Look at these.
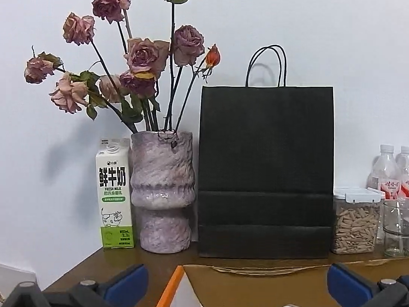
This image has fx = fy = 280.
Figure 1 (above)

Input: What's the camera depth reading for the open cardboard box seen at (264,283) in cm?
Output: 32.0 centimeters.
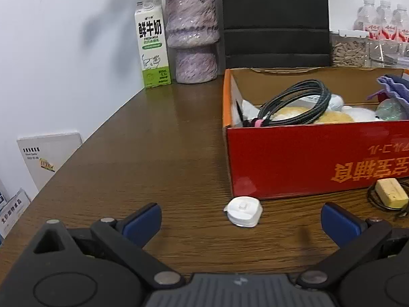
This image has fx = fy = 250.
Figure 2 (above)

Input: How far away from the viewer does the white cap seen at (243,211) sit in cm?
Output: 19.3 centimeters.
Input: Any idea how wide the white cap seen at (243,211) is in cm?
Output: 3.0 centimeters.
